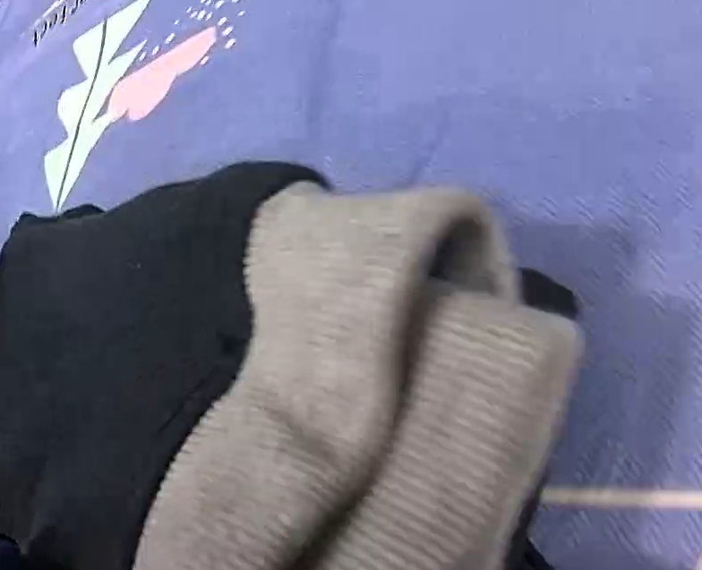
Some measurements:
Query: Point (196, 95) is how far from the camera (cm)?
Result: 25.3 centimeters
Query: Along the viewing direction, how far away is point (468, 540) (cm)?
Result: 6.7 centimeters
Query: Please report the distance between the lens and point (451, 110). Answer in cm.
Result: 16.6 centimeters
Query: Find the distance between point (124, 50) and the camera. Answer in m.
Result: 0.325 meters
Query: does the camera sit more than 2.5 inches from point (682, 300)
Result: yes
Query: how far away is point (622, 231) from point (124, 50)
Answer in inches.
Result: 12.8 inches
